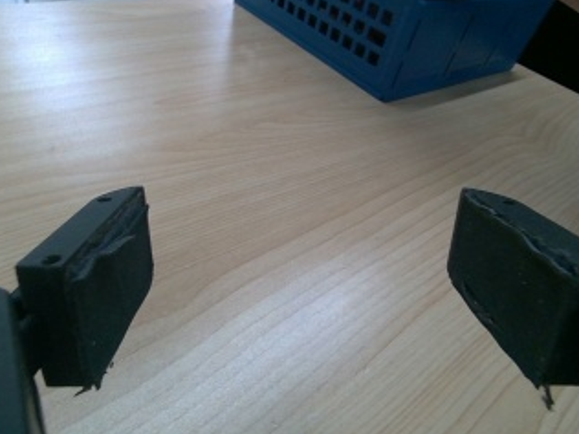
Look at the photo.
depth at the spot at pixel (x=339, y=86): 14.8 inches
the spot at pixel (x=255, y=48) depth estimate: 15.8 inches
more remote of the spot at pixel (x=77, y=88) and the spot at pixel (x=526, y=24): The spot at pixel (x=526, y=24)
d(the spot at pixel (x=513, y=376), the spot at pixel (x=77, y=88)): 13.1 inches
